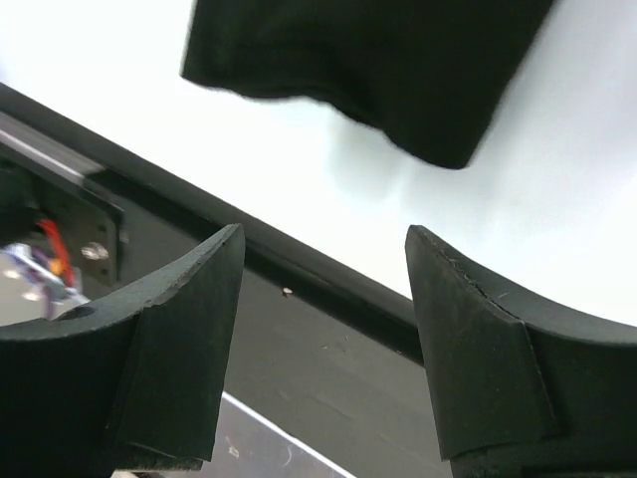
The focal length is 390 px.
**distance the hem at (378, 60) and the black table-edge rail at (328, 289)
Answer in meters.**
Around 0.133 m.

**distance the spot at pixel (264, 332) and the spot at pixel (277, 134)
Answer in meters.**
Around 0.133 m.

**distance the spot at pixel (375, 346) and the spot at pixel (143, 267)
Answer in meters.**
Around 0.187 m.

**distance the spot at pixel (438, 207) and the spot at pixel (429, 119)
Answer in meters.**
Around 0.046 m.

**0.1 m — is the black table-edge rail at (328, 289) closer than that to the camera?**
no

**Work out how far the hem at (378, 60) is from the camera's viewpoint. Answer in meters.**
Looks like 0.181 m.

